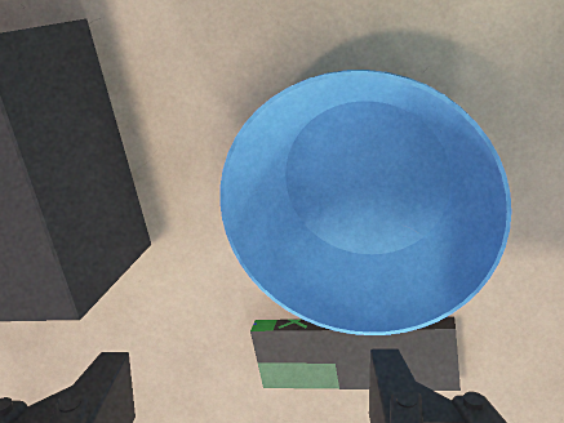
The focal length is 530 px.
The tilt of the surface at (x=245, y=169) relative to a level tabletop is 65 degrees.
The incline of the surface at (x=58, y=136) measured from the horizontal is 90 degrees.
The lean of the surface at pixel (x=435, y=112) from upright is 35 degrees.
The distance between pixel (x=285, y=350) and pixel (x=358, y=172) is 0.089 m.
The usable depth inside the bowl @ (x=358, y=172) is 0.029 m.
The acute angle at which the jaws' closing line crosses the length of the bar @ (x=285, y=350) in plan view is 9 degrees.
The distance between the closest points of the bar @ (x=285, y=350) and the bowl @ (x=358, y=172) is 0.024 m.
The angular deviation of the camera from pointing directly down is 29 degrees.
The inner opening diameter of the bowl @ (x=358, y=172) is 0.092 m.
